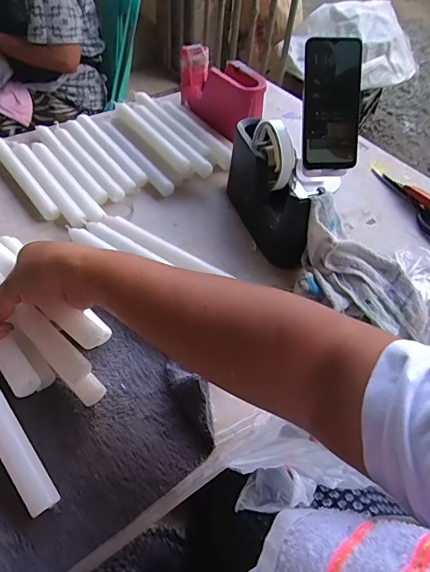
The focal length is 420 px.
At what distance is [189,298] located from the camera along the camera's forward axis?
11.92 inches

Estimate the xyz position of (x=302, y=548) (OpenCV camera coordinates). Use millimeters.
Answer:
(45, 135, 213)

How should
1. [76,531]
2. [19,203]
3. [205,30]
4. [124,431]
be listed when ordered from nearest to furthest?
[76,531] → [124,431] → [19,203] → [205,30]

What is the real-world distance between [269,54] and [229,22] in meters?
0.248

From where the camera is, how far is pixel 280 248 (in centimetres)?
51.6

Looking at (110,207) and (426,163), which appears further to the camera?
(426,163)

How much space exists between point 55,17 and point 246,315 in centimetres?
103.0

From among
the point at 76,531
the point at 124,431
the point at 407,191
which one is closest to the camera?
the point at 76,531

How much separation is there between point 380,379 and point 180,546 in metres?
0.646

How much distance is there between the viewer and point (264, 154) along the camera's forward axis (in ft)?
1.667

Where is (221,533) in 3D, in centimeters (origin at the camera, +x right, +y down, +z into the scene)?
(0.8, 30.6, 51.5)

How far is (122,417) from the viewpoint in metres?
0.377

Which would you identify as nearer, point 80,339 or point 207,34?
point 80,339

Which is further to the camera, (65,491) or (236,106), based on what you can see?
(236,106)

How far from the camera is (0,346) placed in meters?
0.373

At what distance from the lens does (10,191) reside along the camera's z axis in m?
0.576

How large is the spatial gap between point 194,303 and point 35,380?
0.166 metres

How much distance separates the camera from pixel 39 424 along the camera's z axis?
0.365 meters

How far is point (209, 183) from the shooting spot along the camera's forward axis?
64.0cm

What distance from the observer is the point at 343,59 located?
54.2 cm

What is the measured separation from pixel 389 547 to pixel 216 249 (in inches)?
15.33

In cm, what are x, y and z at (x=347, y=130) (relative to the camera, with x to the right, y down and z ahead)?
(18.1, -21.2, 56.9)

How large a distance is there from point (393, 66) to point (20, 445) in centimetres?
225.6
